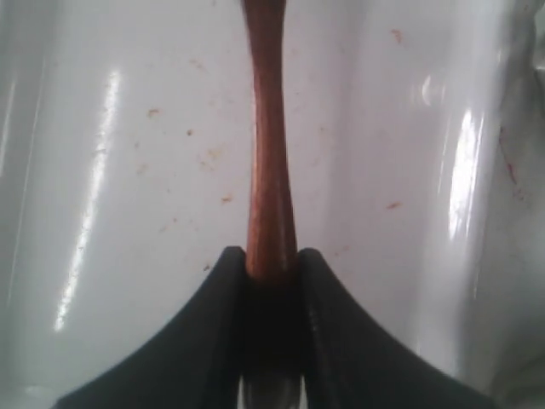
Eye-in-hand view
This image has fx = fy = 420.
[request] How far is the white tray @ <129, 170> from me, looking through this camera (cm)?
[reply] 17.9 centimeters
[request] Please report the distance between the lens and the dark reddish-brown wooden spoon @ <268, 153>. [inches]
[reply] 4.1 inches
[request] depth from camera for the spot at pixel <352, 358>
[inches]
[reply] 2.7 inches
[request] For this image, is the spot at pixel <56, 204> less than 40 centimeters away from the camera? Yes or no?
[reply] yes
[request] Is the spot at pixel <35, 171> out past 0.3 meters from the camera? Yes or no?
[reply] no
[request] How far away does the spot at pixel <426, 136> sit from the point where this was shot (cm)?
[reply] 17.0 centimeters
